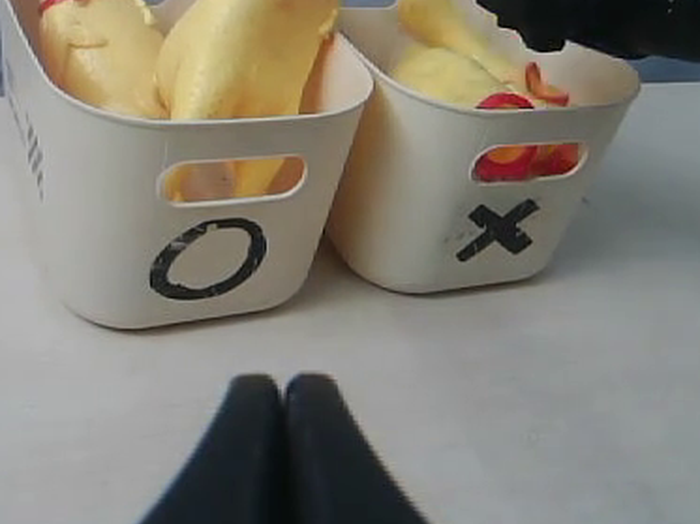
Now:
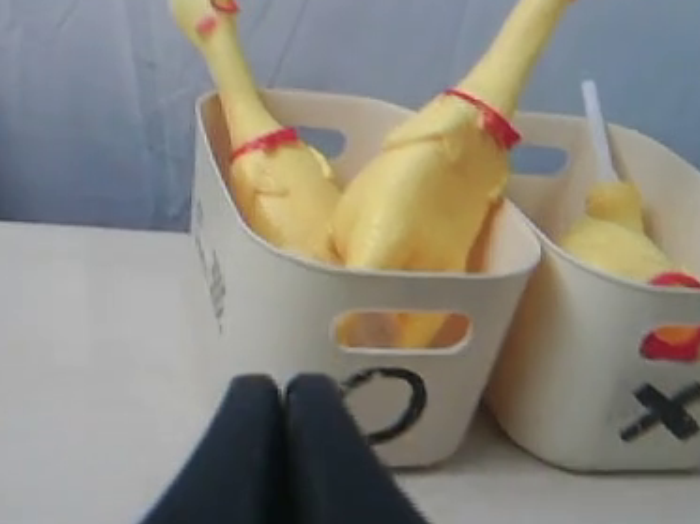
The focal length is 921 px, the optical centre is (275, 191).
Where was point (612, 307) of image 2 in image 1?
[445, 134]
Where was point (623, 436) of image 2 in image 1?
[460, 257]
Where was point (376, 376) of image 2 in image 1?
[211, 228]
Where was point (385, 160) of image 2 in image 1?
[205, 0]
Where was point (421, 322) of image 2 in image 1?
[255, 168]
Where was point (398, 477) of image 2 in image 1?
[247, 325]
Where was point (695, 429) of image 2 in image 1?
[527, 242]
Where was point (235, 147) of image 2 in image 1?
out of view
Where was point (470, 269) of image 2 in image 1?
[303, 110]
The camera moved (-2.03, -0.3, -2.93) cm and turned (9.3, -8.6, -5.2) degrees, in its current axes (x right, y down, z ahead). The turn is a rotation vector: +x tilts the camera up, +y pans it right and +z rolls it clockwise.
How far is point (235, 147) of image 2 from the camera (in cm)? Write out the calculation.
Same point in image 1: out of view, so can't triangulate
Depth by eye ≈ 63.1 cm
